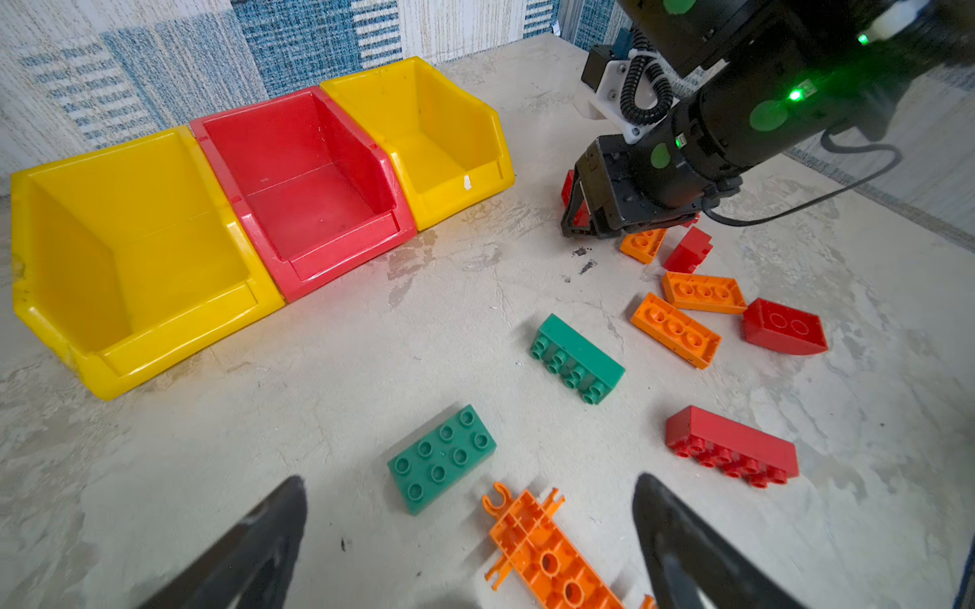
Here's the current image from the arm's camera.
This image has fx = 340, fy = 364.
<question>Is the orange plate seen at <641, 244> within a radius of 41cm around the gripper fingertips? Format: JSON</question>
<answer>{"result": true}</answer>
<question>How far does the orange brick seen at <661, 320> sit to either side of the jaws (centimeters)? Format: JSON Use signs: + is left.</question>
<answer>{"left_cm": -16.7}</answer>
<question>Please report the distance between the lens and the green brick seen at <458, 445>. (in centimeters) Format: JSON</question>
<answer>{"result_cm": 22.0}</answer>
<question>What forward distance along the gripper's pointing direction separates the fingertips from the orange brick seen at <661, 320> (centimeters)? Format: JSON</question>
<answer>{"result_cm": 18.5}</answer>
